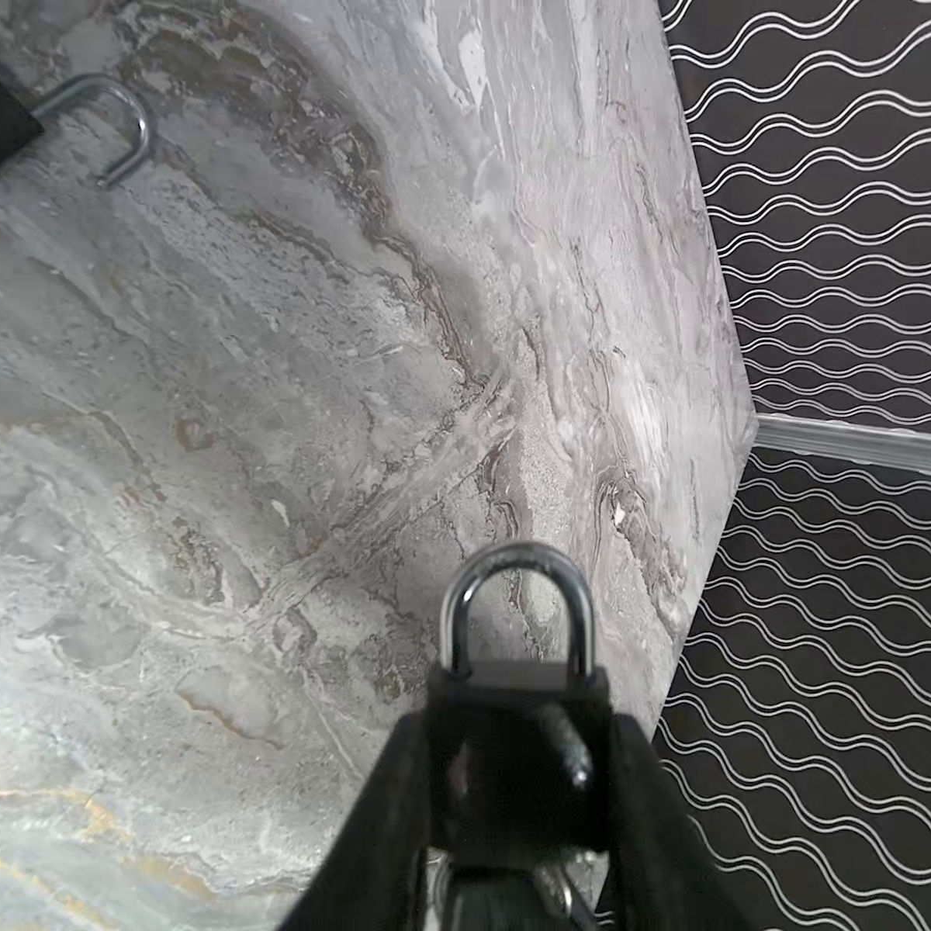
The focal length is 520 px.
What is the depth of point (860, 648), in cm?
63.9
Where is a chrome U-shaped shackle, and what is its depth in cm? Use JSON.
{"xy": [521, 554], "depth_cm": 8.9}
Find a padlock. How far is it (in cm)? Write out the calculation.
Location: (516, 719)
Opposite edges: (428, 703), (611, 708)
Apparent size = √((611 - 428)² + (708 - 703)²) = 183 px
Real size ≈ 2.9 cm
Distance = focal length · real size / apparent size = 520 · 2.9 / 183 = 8.2 cm
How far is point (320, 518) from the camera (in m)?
0.26
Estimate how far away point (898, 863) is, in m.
0.52
